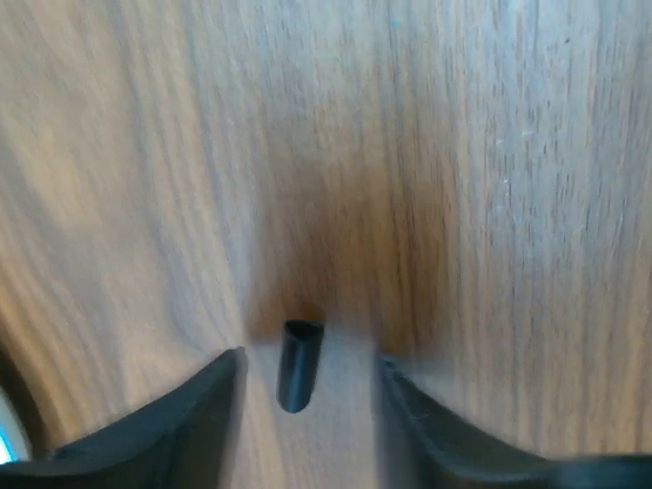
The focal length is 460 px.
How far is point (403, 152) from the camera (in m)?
0.122
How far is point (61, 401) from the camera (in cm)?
18.9
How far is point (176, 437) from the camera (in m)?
0.081
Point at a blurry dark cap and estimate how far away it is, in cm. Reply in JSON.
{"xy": [297, 366], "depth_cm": 14.6}
